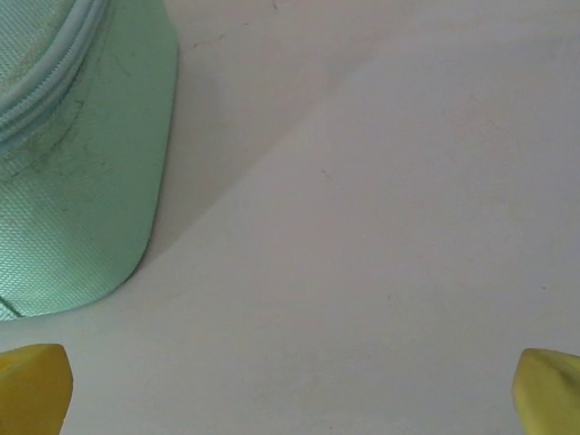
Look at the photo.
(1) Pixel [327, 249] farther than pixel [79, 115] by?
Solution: 5.2 centimetres
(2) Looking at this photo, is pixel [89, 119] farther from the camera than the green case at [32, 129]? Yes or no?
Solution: yes
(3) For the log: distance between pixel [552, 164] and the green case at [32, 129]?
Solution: 20.8 centimetres
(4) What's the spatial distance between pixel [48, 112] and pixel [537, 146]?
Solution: 20.5 centimetres
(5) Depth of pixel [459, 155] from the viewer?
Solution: 21.2 centimetres
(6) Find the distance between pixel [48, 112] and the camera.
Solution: 12.2 centimetres
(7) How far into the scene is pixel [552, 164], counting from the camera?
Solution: 20.4 centimetres
